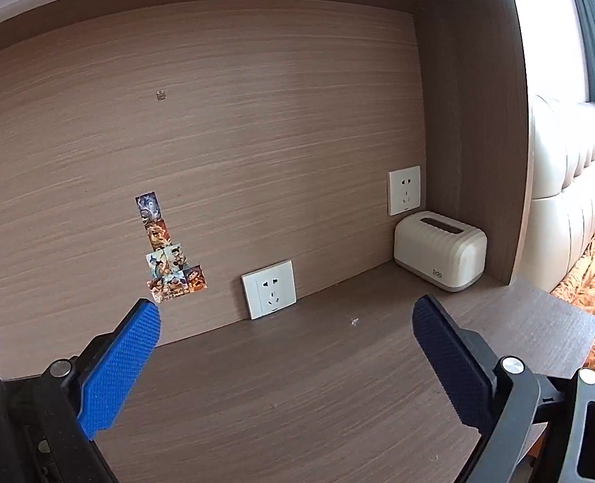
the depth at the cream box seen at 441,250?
49.5 cm.
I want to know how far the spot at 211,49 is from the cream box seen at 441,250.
47.3 cm.
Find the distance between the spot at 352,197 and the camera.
53.7 cm.
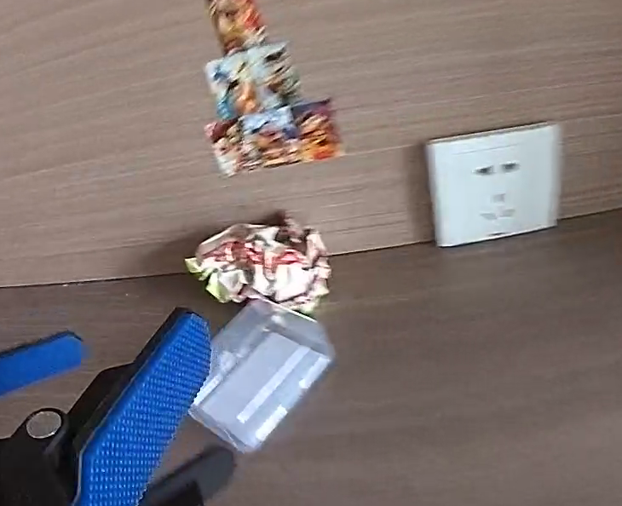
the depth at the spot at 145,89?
32.1 cm.
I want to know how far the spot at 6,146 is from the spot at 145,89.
14.3 cm.
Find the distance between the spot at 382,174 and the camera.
34.7 cm.
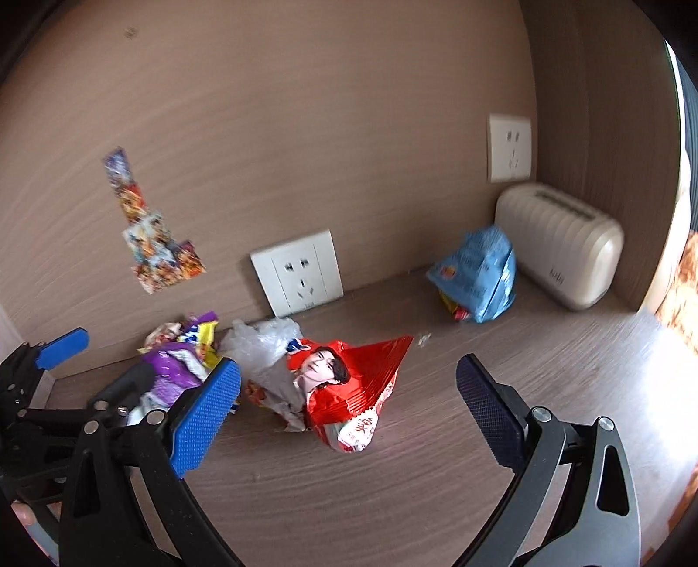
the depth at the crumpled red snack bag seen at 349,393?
15.2 cm.
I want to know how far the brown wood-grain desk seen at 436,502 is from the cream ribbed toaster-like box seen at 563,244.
26.5 cm.
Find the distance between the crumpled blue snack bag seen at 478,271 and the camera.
22.0 cm.
